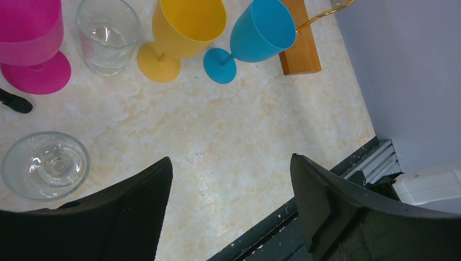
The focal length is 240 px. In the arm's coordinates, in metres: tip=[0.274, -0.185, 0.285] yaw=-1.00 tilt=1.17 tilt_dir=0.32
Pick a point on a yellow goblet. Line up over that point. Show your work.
Yellow goblet: pixel (187, 20)
Where the gripper would land: (149, 175)
Offset right in the image ≈ 0.009 m
Offset up in the image ≈ 0.207 m
Image right, in the arm's axes = (cos(yaw), sin(yaw)) = (cos(-1.00), sin(-1.00)) = (0.540, -0.841)
Image up, in the arm's axes = (-sin(yaw), cos(yaw)) = (0.841, 0.540)
Move = offset right × image right + offset up × image up = 0.009 × (0.540, -0.841) + 0.207 × (0.841, 0.540) = (0.179, 0.104) m
New position = tip + move = (0.274, -0.185) + (0.179, 0.104) = (0.453, -0.081) m
Length of the move = √(0.179² + 0.104²) = 0.207 m
Already lined up (within 0.02 m)? 0.207 ≥ 0.02, so no
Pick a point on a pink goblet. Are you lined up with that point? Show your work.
Pink goblet: pixel (29, 72)
Where the gripper would land: (149, 175)
Offset right in the image ≈ -0.170 m
Offset up in the image ≈ 0.130 m
Image right, in the arm's axes = (cos(yaw), sin(yaw)) = (cos(-1.00), sin(-1.00)) = (0.540, -0.841)
Image up, in the arm's axes = (-sin(yaw), cos(yaw)) = (0.841, 0.540)
Move = offset right × image right + offset up × image up = -0.170 × (0.540, -0.841) + 0.130 × (0.841, 0.540) = (0.018, 0.213) m
New position = tip + move = (0.274, -0.185) + (0.018, 0.213) = (0.292, 0.028) m
Length of the move = √(0.018² + 0.213²) = 0.214 m
Lined up (within 0.02 m)? 0.214 ≥ 0.02, so no
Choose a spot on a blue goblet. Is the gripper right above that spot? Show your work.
Blue goblet: pixel (263, 21)
Where the gripper would land: (149, 175)
Offset right in the image ≈ 0.129 m
Offset up in the image ≈ 0.243 m
Image right, in the arm's axes = (cos(yaw), sin(yaw)) = (cos(-1.00), sin(-1.00)) = (0.540, -0.841)
Image up, in the arm's axes = (-sin(yaw), cos(yaw)) = (0.841, 0.540)
Move = offset right × image right + offset up × image up = 0.129 × (0.540, -0.841) + 0.243 × (0.841, 0.540) = (0.274, 0.023) m
New position = tip + move = (0.274, -0.185) + (0.274, 0.023) = (0.548, -0.162) m
Length of the move = √(0.274² + 0.023²) = 0.275 m
Lined up (within 0.02 m)? 0.275 ≥ 0.02, so no
